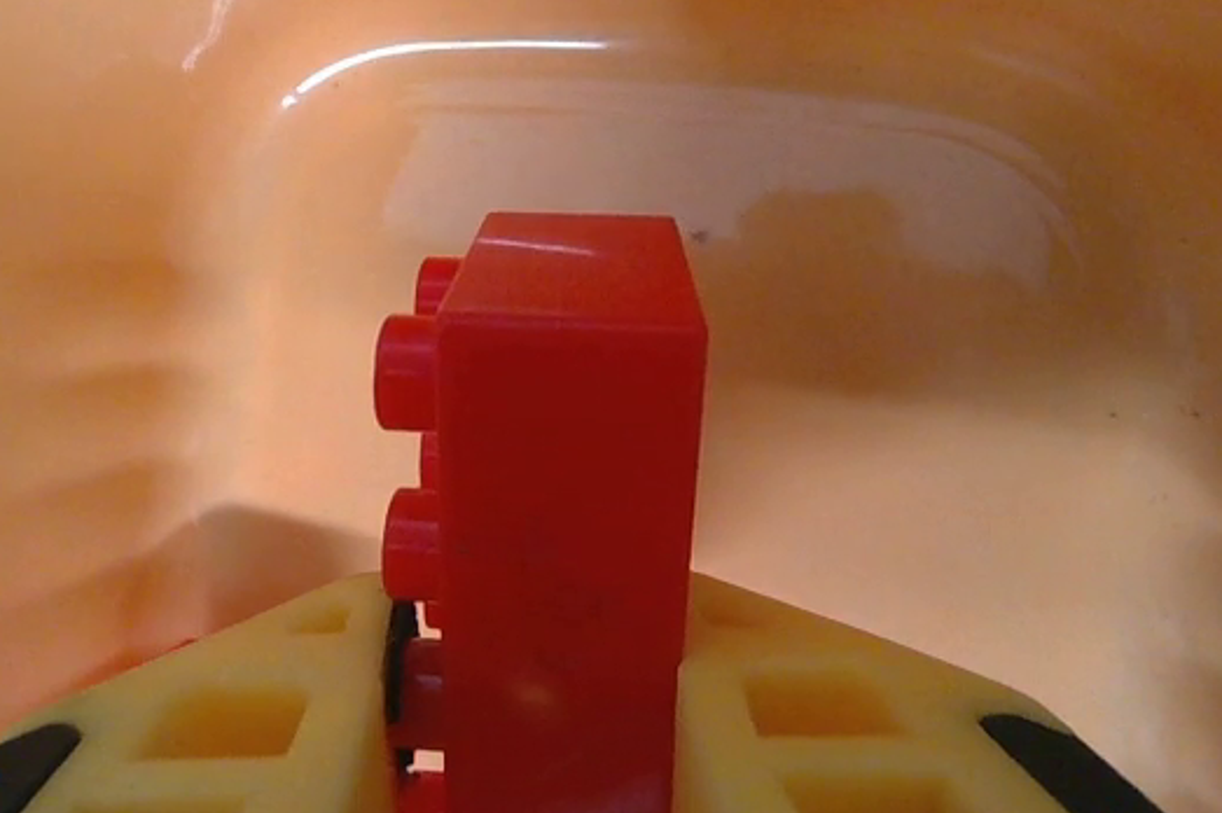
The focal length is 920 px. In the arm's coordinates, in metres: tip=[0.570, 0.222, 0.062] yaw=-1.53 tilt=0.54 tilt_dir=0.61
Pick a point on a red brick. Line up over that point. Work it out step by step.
Red brick: pixel (554, 484)
Spot straight below the gripper: (525, 620)
Gap right in the image ≈ 0.010 m
Gap up in the image ≈ 0.020 m
Image right, in the arm's axes = (cos(yaw), sin(yaw)) = (cos(-1.53), sin(-1.53)) = (0.041, -0.999)
Image up, in the arm's axes = (-sin(yaw), cos(yaw)) = (0.999, 0.041)
Move = gap right × image right + gap up × image up = 0.010 × (0.041, -0.999) + 0.020 × (0.999, 0.041) = (0.020, -0.009) m
New position = tip + move = (0.570, 0.222) + (0.020, -0.009) = (0.590, 0.213) m
Length of the move = √(0.020² + (-0.009)²) = 0.022 m
Lined up to begin with (within 0.02 m)? 0.022 ≥ 0.02, so no
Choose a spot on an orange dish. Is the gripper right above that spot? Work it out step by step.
Orange dish: pixel (879, 66)
Spot straight below the gripper: (525, 620)
Gap right in the image ≈ 0.036 m
Gap up in the image ≈ 0.060 m
Image right, in the arm's axes = (cos(yaw), sin(yaw)) = (cos(-1.53), sin(-1.53)) = (0.041, -0.999)
Image up, in the arm's axes = (-sin(yaw), cos(yaw)) = (0.999, 0.041)
Move = gap right × image right + gap up × image up = 0.036 × (0.041, -0.999) + 0.060 × (0.999, 0.041) = (0.061, -0.034) m
New position = tip + move = (0.570, 0.222) + (0.061, -0.034) = (0.631, 0.188) m
Length of the move = √(0.061² + (-0.034)²) = 0.070 m
Lined up (within 0.02 m)? 0.070 ≥ 0.02, so no
